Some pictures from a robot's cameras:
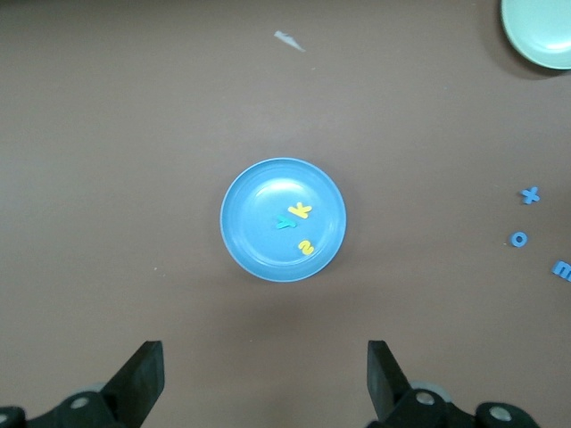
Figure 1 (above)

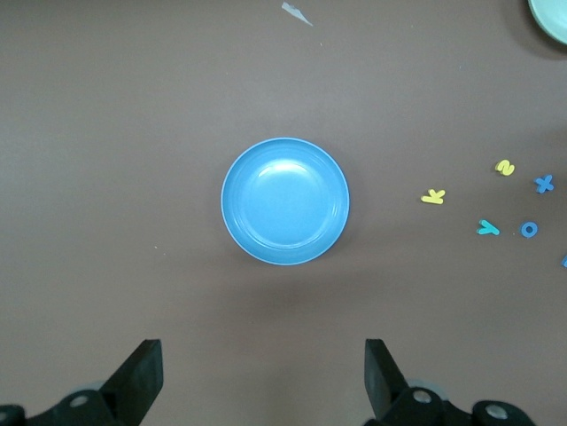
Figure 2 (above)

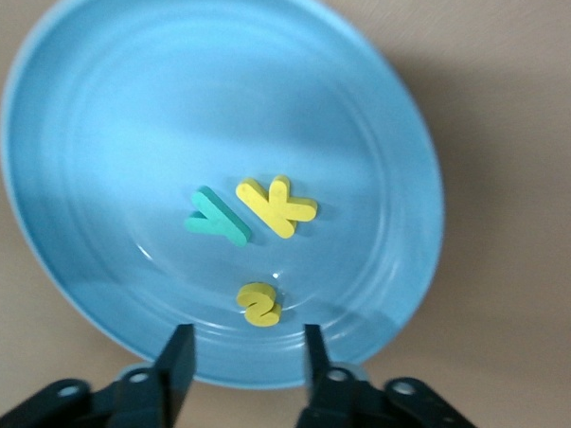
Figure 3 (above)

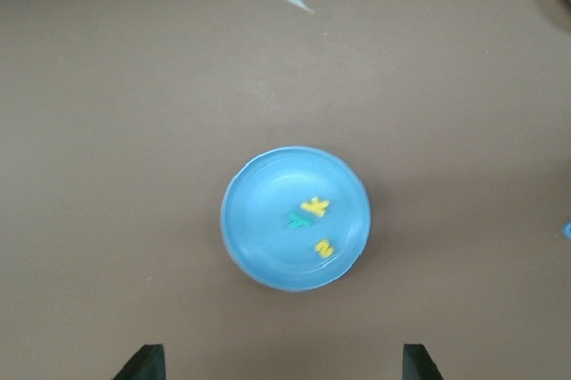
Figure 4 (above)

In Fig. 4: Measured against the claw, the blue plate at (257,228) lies left.
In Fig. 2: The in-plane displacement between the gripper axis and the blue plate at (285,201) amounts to 0.3 inches right and 2.1 inches up.
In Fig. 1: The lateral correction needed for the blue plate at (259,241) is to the left.
